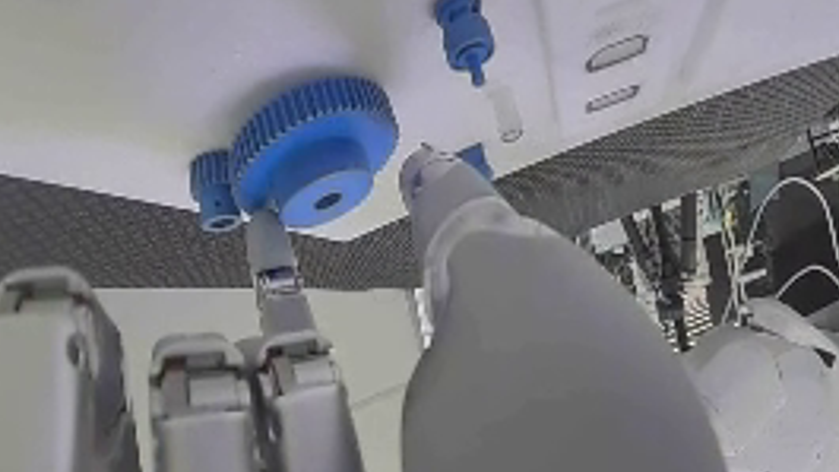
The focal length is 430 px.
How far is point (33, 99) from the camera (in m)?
0.089
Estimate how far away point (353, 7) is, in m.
0.102
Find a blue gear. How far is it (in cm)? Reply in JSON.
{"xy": [311, 153], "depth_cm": 13.3}
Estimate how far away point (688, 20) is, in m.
0.123
